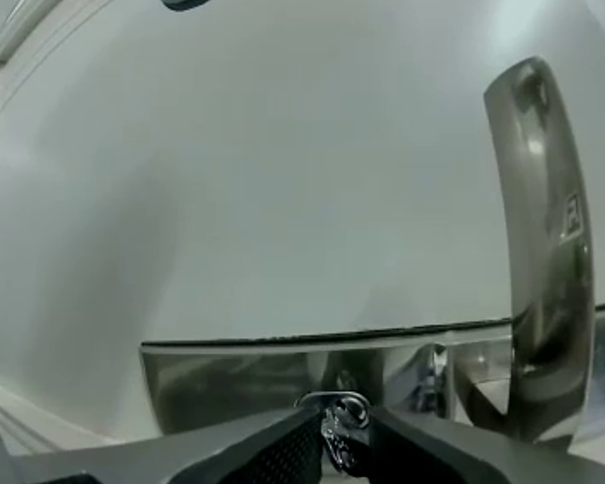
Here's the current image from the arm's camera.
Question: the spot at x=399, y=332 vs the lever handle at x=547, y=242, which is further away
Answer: The spot at x=399, y=332.

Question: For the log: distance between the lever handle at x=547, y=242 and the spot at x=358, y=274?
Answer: Around 0.085 metres.

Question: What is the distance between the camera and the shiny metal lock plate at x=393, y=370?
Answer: Around 0.103 metres.

